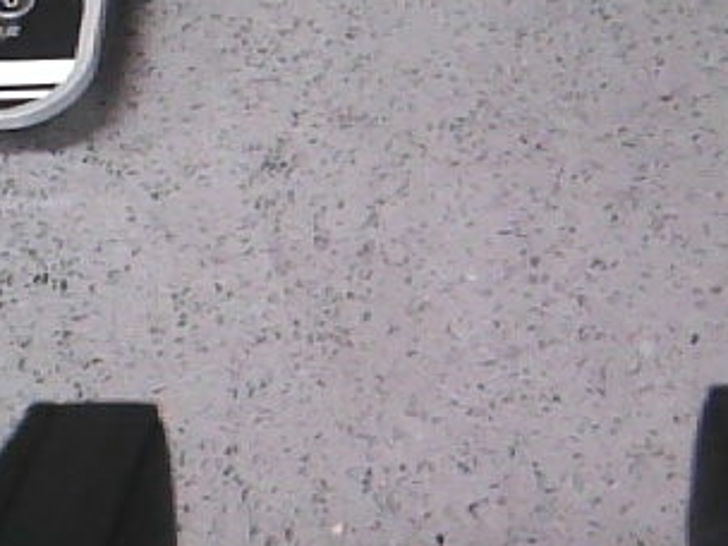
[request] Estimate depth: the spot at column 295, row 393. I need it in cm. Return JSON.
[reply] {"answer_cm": 27.7}
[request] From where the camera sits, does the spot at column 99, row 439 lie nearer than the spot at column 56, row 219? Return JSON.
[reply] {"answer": true}
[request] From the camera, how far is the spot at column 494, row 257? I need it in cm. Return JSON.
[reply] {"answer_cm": 28.9}
